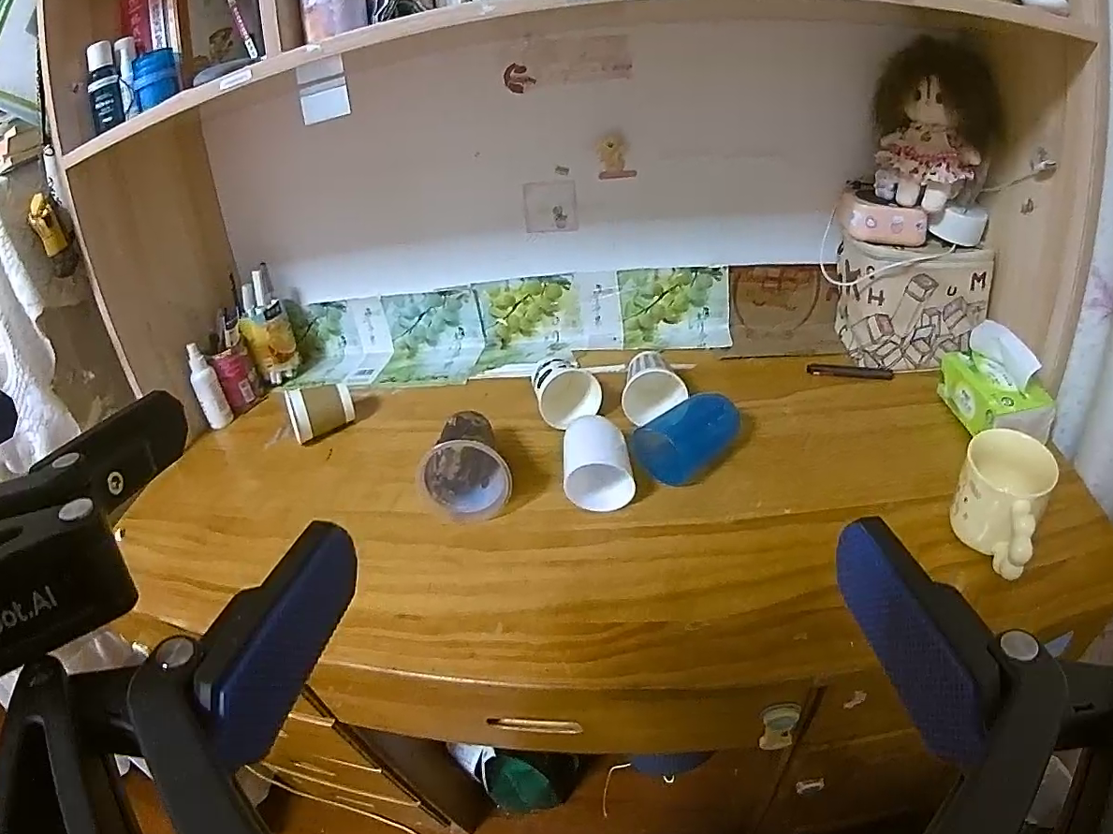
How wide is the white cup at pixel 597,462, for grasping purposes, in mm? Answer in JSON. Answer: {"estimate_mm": 62}
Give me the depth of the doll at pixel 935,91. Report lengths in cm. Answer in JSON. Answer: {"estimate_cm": 55.2}
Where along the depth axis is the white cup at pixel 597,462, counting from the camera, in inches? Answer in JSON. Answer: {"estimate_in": 20.5}
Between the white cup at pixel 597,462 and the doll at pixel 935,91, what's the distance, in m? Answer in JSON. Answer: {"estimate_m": 0.579}
